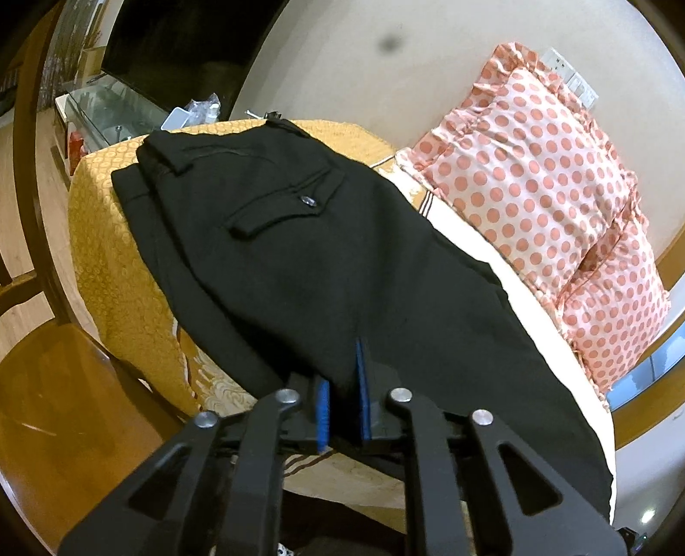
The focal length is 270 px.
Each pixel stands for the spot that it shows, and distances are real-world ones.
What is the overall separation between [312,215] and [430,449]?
0.155 meters

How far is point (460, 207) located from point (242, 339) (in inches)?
20.08

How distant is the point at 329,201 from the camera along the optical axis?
20.0 cm

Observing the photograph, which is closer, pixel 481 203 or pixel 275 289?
pixel 275 289

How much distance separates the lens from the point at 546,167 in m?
0.399

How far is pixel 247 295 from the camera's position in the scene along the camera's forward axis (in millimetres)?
115

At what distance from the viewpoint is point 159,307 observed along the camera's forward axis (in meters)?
0.149

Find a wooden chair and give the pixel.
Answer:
(45, 386)

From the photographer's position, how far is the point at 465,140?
452 millimetres

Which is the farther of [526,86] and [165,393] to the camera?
[526,86]

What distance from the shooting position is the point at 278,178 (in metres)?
0.181

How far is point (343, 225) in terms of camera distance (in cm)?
19.4

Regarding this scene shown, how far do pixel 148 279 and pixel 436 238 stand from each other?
0.900ft

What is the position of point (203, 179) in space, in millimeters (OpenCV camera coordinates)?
(-84, -60, 139)

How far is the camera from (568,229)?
0.421 metres

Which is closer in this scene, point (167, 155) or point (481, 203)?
point (167, 155)

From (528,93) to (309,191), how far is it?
568mm

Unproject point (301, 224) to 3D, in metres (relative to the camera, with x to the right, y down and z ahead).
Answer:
(-0.026, -0.034, 0.165)
